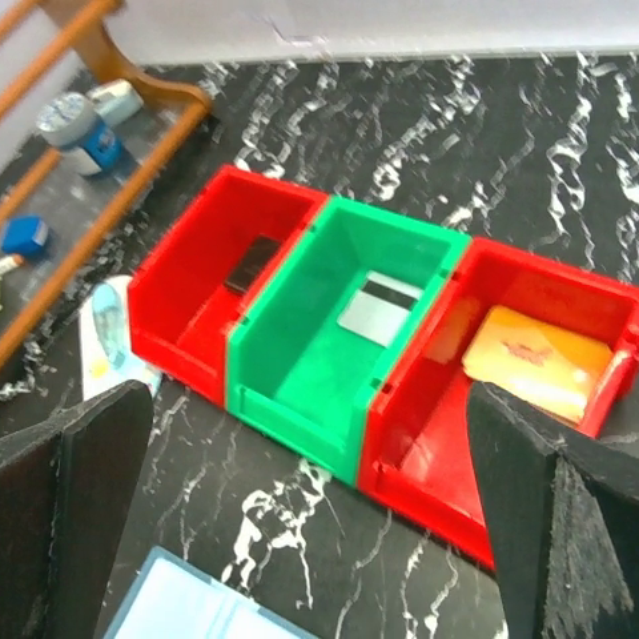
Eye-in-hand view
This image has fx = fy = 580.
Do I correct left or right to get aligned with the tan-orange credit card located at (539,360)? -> Right
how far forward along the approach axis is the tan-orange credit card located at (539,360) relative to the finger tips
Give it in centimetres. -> ~15.3 centimetres
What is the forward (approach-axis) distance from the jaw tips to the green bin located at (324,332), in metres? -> ~0.222 metres
